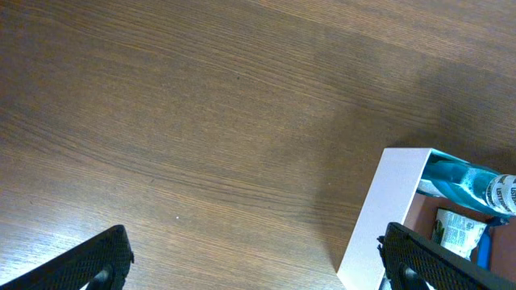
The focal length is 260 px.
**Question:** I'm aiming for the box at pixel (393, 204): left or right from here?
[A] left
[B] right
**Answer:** B

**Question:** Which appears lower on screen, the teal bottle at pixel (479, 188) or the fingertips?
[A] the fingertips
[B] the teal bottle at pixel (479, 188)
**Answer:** A

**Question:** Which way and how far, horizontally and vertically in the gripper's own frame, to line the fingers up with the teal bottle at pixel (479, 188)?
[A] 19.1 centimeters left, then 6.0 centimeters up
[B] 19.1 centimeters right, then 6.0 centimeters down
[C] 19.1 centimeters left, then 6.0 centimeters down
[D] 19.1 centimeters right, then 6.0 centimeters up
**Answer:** B

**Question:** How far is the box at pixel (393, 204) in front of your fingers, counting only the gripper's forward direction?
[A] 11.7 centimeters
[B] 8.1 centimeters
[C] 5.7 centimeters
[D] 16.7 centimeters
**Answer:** D

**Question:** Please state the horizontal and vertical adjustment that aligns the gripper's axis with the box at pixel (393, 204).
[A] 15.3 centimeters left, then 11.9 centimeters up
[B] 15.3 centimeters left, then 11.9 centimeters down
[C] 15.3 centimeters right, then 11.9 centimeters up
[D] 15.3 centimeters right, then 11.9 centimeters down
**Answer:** D

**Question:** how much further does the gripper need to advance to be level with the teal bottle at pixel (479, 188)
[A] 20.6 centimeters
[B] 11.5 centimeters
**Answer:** B

